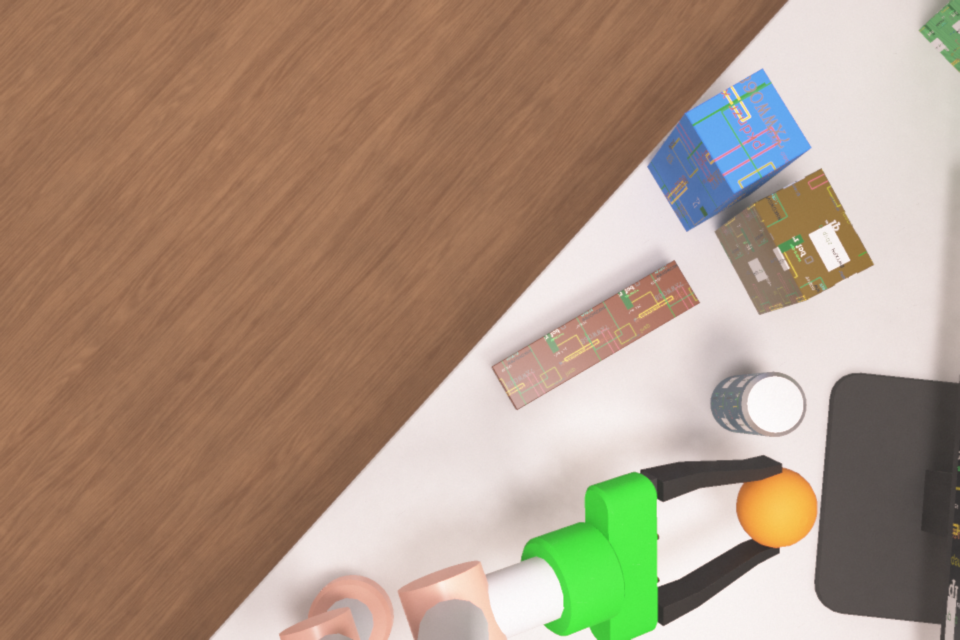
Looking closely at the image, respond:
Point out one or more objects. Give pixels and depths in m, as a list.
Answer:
- box (726, 150): 0.871 m

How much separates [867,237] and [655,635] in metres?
0.418

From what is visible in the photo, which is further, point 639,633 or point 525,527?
point 525,527

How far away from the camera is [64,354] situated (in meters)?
1.786

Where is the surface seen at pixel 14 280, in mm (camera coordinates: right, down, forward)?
(-731, -62, 1795)

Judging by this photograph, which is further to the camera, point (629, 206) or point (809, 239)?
point (629, 206)

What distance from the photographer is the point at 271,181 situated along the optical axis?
1.806m

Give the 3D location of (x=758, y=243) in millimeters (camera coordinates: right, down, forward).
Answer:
(233, -64, 956)

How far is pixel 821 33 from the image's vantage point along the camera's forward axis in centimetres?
108.3

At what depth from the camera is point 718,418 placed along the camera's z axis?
40.67 inches

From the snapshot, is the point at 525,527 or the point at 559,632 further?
the point at 525,527

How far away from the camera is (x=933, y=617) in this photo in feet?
3.394

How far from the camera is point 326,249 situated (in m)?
1.799

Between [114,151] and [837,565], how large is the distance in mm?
1285

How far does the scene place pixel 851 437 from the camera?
1046 millimetres

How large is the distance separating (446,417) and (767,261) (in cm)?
32.1

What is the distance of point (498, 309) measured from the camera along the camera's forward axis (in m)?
1.792

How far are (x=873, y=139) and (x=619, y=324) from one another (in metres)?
0.306
